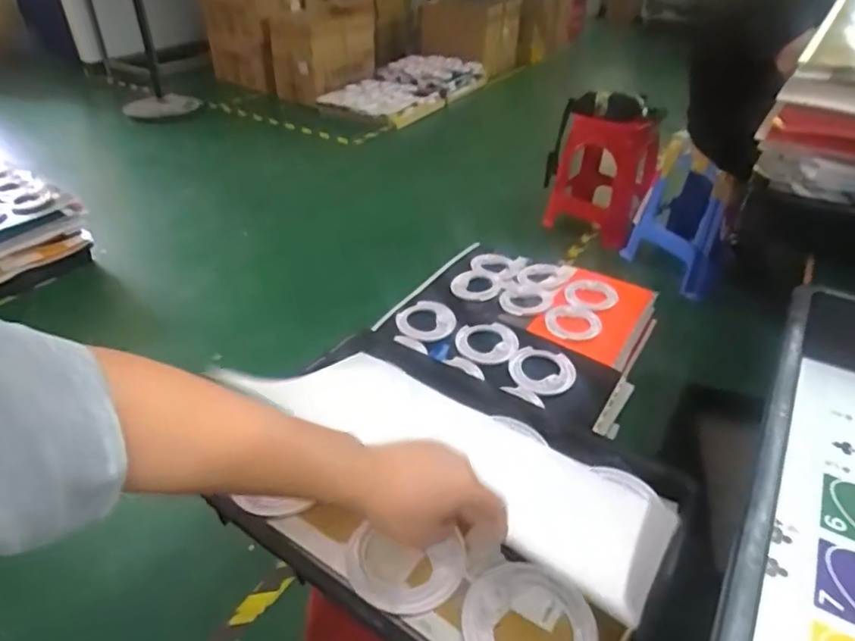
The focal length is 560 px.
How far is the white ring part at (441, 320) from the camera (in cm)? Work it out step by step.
Edges: (395, 321), (456, 321)
Physical size ~ 14.4 cm
Size in the image = 456 - 395 = 61 px
Depth = focal length * physical size / size in the image = 560 * 14.4 / 61 = 132.2 cm
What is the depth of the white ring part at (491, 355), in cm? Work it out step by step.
Edges: (456, 347), (518, 341)
Physical size ~ 14.0 cm
Size in the image = sqrt((518 - 456)**2 + (347 - 341)**2) = 62 px
Depth = focal length * physical size / size in the image = 560 * 14.0 / 62 = 126.5 cm
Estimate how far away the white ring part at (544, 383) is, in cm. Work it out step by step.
Edges: (508, 364), (575, 379)
Physical size ~ 14.5 cm
Size in the image = sqrt((575 - 508)**2 + (379 - 364)**2) = 69 px
Depth = focal length * physical size / size in the image = 560 * 14.5 / 69 = 117.7 cm
